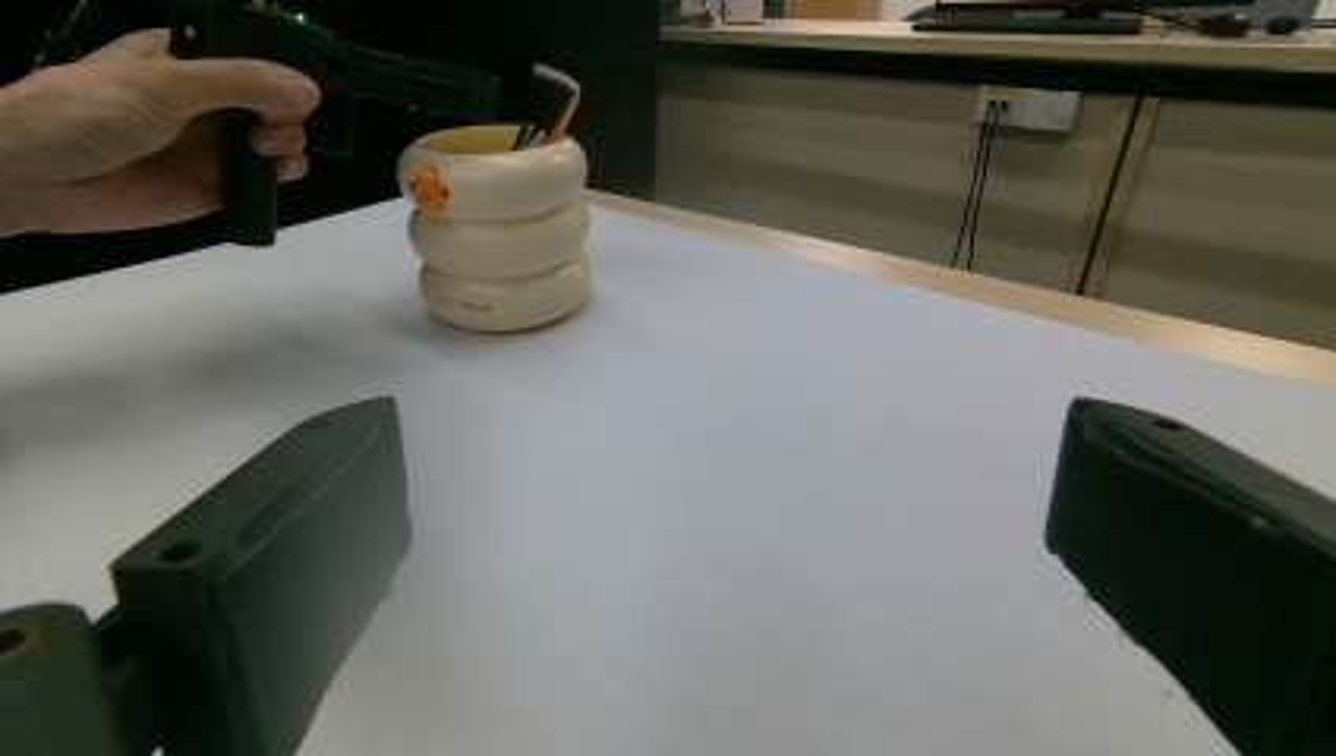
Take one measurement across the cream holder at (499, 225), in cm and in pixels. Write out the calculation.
Physical size ~ 9.7 cm
Edges: (407, 232), (586, 223)
Apparent size = sqrt((586 - 407)**2 + (232 - 223)**2) = 179 px
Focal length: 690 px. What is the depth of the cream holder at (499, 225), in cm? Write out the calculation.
Depth = focal length * physical size / apparent size = 690 * 9.7 / 179 = 37.4 cm
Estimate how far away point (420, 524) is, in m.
0.253
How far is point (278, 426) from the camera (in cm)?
31.0
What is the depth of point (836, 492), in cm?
26.4
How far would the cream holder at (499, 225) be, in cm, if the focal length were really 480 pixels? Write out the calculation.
Depth = focal length * physical size / apparent size = 480 * 9.7 / 179 = 26.0 cm
